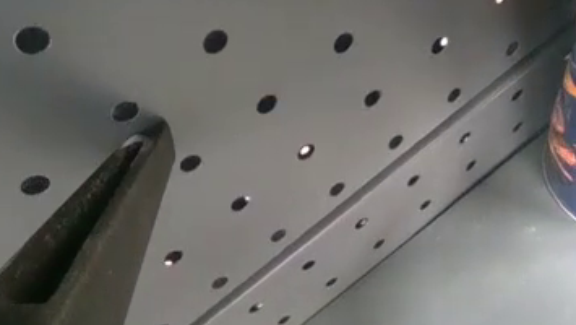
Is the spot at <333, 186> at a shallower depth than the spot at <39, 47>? no
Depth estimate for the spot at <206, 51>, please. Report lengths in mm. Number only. 116
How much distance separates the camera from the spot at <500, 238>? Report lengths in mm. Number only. 203
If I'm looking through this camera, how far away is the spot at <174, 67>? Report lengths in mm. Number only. 115
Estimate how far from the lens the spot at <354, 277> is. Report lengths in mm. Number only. 215
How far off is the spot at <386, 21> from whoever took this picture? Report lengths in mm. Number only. 136
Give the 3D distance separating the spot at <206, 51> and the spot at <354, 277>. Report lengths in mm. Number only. 129
